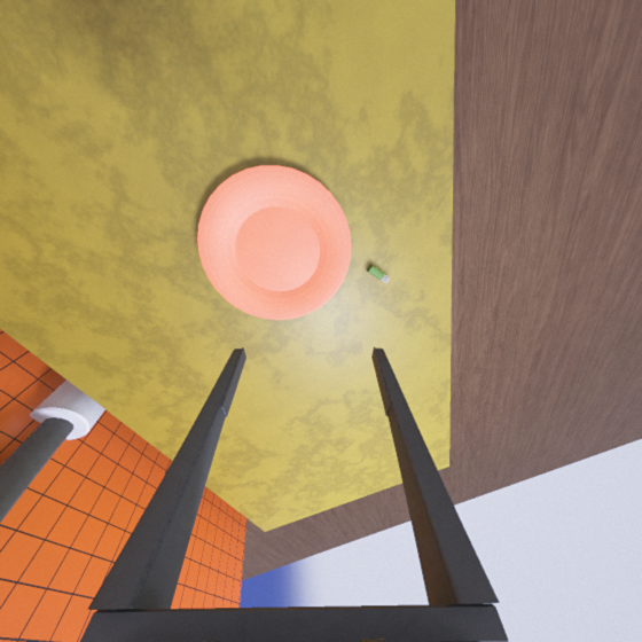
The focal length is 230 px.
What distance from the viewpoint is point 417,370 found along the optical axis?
548 millimetres

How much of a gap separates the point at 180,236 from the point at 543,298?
224.6 cm

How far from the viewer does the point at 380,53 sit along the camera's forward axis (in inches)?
10.46

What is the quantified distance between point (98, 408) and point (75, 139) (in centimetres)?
46.0

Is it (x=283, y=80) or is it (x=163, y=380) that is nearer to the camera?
(x=283, y=80)

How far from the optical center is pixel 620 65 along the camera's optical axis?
40.57 inches

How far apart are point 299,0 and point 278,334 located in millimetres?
408

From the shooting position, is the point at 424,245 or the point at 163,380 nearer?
the point at 424,245

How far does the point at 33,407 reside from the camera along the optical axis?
41.0 cm

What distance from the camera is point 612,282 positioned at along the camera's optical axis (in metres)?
1.697

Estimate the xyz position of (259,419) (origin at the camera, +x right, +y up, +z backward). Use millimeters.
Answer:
(-143, -229, -535)

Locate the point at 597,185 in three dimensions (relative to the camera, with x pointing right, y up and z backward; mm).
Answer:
(1563, 767, -1295)

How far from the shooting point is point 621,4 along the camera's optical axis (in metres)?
0.926

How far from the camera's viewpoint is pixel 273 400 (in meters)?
0.513

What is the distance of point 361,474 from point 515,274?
5.208 feet

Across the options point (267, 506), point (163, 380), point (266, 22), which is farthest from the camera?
point (267, 506)

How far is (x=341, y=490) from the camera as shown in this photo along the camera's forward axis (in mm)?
779
